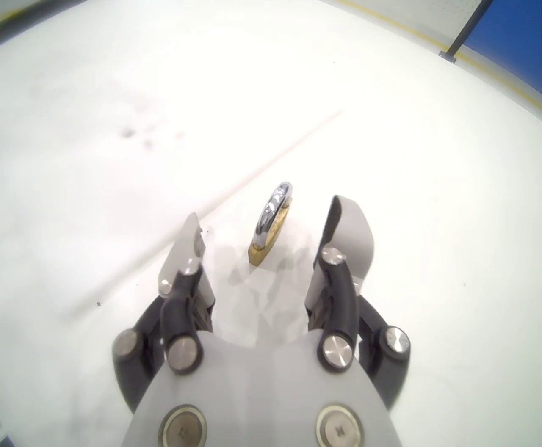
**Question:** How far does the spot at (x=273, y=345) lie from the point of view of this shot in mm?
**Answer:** Somewhere near 128 mm.

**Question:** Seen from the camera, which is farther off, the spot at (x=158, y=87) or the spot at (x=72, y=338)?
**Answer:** My answer is the spot at (x=158, y=87).

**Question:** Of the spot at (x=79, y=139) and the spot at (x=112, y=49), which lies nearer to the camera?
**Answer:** the spot at (x=79, y=139)

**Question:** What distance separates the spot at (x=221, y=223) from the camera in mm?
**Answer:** Looks like 159 mm.

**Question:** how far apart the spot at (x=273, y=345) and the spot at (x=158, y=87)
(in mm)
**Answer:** About 270 mm.

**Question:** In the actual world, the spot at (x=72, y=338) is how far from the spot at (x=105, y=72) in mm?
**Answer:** They're about 276 mm apart.

